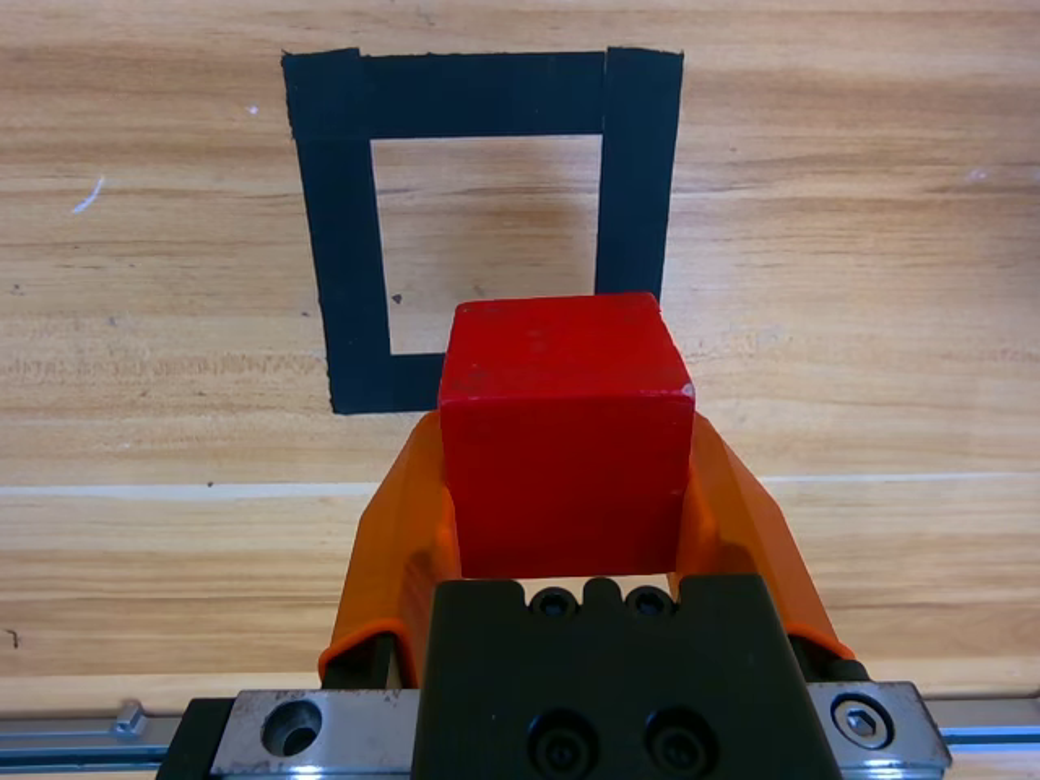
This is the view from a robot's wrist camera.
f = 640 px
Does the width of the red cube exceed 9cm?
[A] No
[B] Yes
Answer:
[A] No
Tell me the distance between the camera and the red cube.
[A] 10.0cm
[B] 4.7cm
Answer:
[A] 10.0cm
